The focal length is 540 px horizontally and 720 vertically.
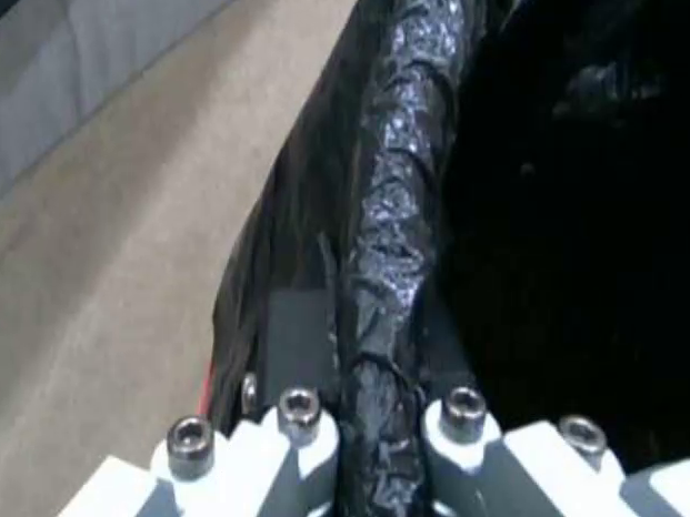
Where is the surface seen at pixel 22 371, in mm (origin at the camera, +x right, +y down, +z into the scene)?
(-283, 74, 446)

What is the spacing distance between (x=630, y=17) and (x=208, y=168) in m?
0.488

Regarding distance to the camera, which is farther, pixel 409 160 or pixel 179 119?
pixel 179 119

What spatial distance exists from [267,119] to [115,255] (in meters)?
0.225

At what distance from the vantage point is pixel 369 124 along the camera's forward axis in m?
0.122

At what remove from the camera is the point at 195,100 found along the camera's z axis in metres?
0.649

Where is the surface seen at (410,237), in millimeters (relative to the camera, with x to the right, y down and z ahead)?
(13, -3, 111)

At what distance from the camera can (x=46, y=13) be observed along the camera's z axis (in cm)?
48.5

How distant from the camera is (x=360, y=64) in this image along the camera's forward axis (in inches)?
5.73

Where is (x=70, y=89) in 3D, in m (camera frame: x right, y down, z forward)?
(-0.295, -0.137, 0.556)

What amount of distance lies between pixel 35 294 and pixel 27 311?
0.048 feet

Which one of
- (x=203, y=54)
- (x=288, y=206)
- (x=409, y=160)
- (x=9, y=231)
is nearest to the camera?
(x=409, y=160)

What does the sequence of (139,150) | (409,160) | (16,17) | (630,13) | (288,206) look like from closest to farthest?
(409,160) → (288,206) → (630,13) → (16,17) → (139,150)

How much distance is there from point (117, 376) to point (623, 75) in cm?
42.1

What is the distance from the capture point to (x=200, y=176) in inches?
23.47

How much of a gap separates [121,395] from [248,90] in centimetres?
33.9

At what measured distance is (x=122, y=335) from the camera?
1.587 ft

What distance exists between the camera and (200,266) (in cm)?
53.8

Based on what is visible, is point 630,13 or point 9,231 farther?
point 9,231

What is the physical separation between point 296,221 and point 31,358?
40.9 cm

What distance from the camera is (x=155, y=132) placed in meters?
0.613

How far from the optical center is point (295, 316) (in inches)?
4.43

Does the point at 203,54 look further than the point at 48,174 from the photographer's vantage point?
Yes
